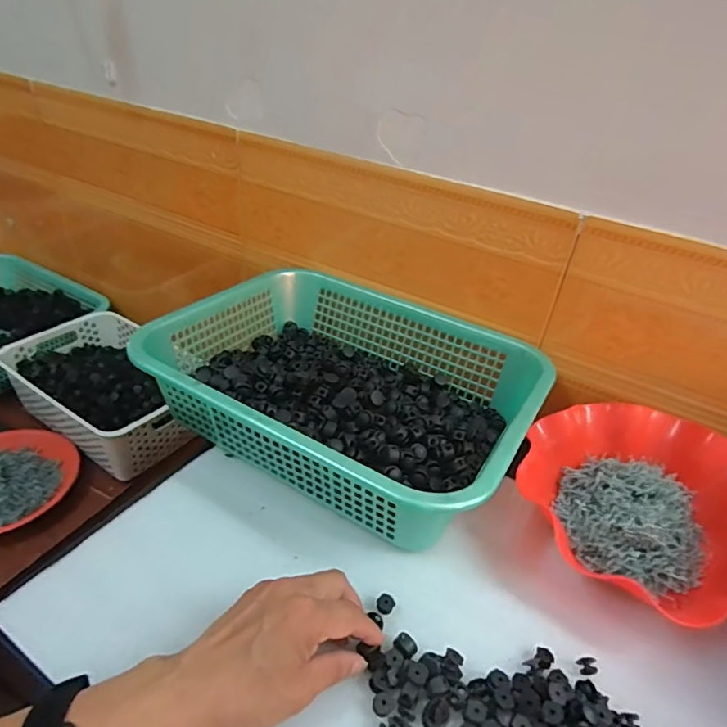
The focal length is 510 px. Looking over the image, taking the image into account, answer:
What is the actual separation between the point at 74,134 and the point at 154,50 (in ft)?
0.717

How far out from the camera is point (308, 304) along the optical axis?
0.714 m

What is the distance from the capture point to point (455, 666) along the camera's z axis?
0.366 m

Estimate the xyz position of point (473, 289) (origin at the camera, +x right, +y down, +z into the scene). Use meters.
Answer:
(0.132, -0.089, 0.610)

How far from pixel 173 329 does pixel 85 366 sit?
371mm

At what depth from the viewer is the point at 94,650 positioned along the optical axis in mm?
390

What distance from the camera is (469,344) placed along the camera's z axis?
625 mm

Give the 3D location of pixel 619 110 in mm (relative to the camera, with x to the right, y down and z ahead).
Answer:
(272, -269, 540)

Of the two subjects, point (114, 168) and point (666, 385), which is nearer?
point (666, 385)

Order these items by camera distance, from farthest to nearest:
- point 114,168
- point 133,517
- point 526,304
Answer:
1. point 114,168
2. point 526,304
3. point 133,517

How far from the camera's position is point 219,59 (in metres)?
0.854

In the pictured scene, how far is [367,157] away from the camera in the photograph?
1.998 feet

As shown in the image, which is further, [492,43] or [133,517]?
[492,43]

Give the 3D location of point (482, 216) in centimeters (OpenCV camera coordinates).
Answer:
(13.2, -16.3, 56.5)

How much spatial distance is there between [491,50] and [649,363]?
36.5cm

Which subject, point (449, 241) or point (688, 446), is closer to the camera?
point (688, 446)

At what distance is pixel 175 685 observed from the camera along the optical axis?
29.2 centimetres

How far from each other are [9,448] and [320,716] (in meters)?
0.689

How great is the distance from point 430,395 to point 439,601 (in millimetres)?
241

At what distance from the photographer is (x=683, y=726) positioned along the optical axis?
0.353 metres

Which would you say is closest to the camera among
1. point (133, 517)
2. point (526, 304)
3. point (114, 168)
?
point (133, 517)

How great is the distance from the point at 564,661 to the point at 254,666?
0.763 ft

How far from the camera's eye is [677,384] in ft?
1.739
